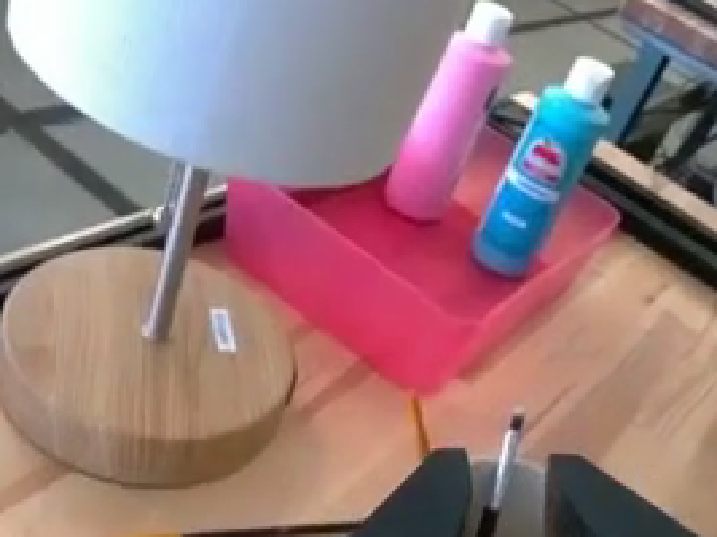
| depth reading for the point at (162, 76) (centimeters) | 28 |
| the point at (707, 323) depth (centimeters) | 71 |
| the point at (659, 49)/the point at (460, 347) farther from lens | point at (659, 49) |
